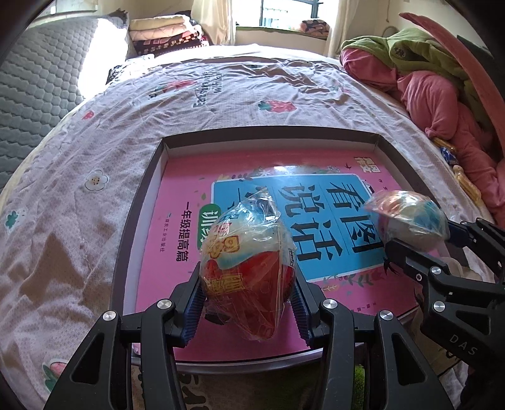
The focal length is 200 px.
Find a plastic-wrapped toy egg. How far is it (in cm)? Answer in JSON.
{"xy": [248, 265], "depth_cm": 7.9}
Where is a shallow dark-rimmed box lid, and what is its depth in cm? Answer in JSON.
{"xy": [142, 202], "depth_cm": 15.3}
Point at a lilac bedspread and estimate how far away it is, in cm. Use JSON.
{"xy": [95, 132], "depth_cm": 25.4}
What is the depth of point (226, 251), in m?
0.084
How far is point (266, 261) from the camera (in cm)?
8.0
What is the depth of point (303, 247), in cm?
14.7
